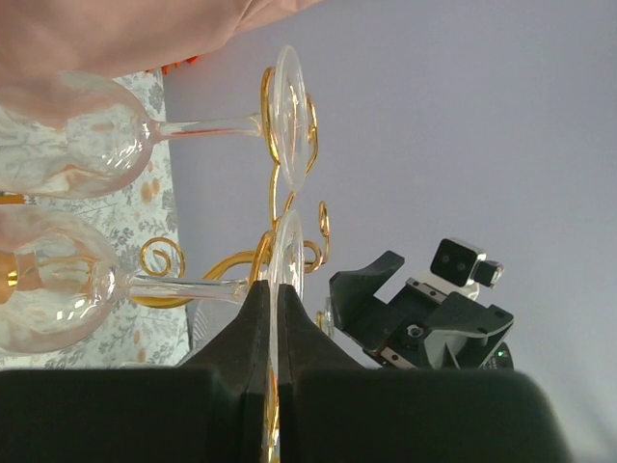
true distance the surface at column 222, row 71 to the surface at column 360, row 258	49.2 cm
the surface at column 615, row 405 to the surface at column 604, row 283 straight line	26.5 cm
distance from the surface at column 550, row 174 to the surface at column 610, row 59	22.6 cm
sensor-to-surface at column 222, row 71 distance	86.6 cm
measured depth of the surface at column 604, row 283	85.5 cm
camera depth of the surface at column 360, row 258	89.4 cm
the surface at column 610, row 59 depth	79.7 cm
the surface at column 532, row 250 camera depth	85.7 cm
